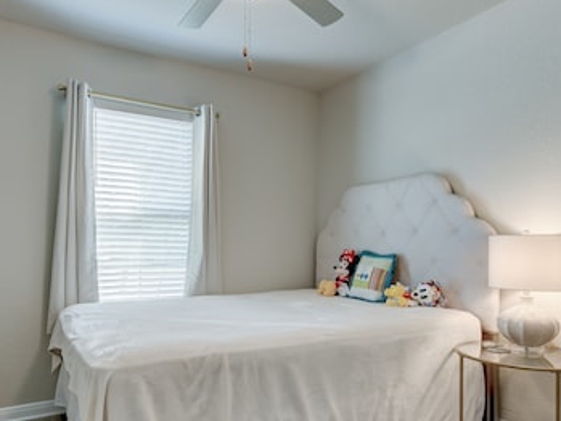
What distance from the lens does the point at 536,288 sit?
209 centimetres

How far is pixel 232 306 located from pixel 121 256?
0.96m

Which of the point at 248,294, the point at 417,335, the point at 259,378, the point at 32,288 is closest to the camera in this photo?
the point at 259,378

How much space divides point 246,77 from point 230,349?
2.62m

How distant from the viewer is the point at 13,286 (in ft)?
8.74

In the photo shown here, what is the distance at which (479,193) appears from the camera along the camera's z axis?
2.77m

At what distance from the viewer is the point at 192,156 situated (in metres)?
3.41

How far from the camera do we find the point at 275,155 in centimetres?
390

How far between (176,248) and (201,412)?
6.12 ft

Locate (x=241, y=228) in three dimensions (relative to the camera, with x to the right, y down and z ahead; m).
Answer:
(-0.33, 0.17, 3.65)

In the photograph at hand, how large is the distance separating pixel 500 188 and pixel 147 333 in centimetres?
212

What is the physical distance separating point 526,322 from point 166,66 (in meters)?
2.86

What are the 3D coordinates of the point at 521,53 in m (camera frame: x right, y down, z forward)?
(1.33, -0.85, 2.63)

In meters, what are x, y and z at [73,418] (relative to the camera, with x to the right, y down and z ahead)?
(-0.98, 0.99, 1.96)

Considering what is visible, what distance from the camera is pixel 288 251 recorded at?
12.8 feet

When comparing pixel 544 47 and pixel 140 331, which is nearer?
pixel 140 331

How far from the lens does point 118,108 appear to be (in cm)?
310

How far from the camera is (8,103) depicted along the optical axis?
108 inches

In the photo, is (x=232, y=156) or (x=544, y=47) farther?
(x=232, y=156)

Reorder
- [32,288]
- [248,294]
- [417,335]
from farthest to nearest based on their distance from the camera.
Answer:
[248,294]
[32,288]
[417,335]

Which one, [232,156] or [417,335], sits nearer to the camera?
[417,335]

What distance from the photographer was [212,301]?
287 centimetres

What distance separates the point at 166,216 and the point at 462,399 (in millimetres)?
2260
